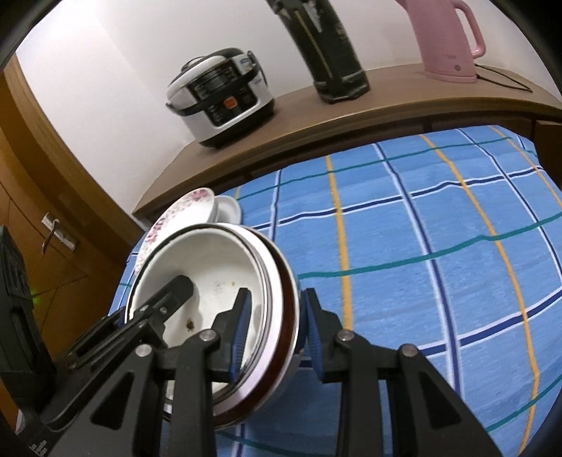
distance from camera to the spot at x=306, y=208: 0.254 m
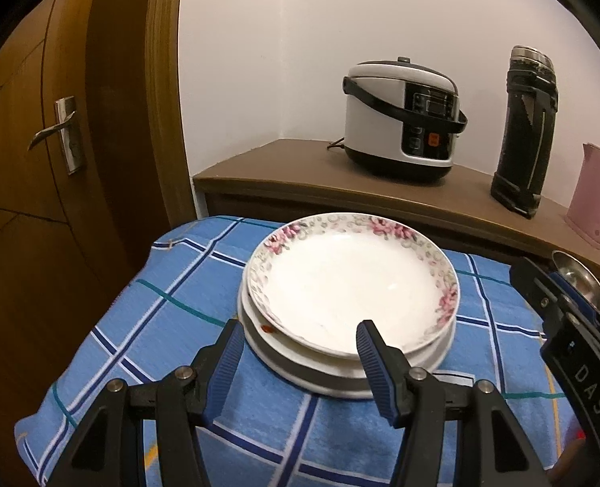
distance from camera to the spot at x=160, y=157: 0.308 m
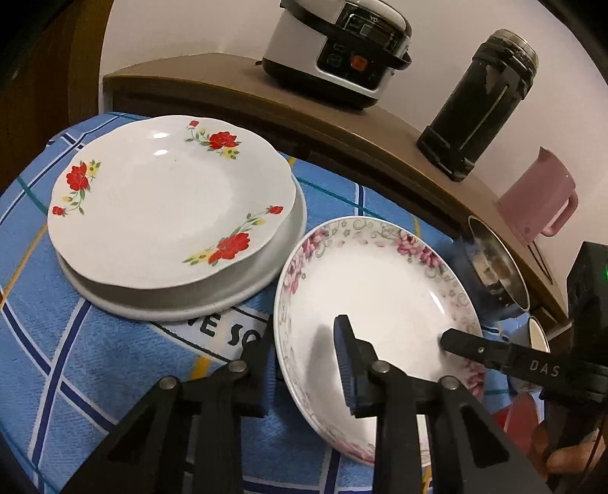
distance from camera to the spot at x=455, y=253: 0.210 m
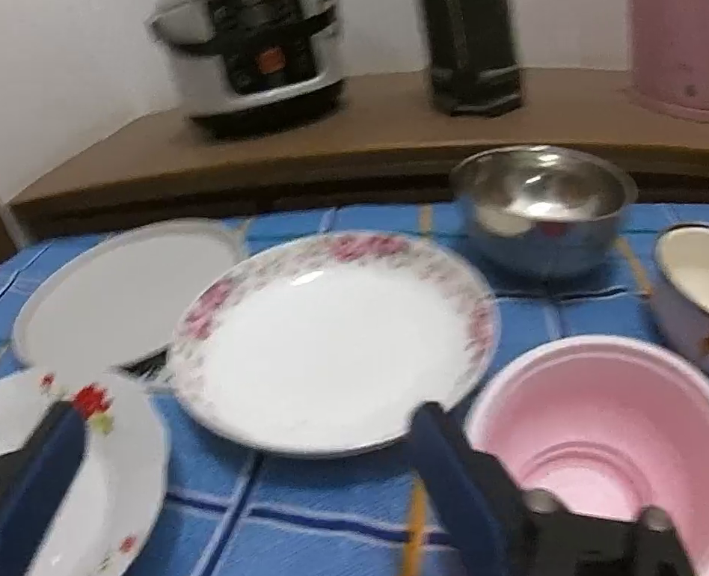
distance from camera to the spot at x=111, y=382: 0.220 m
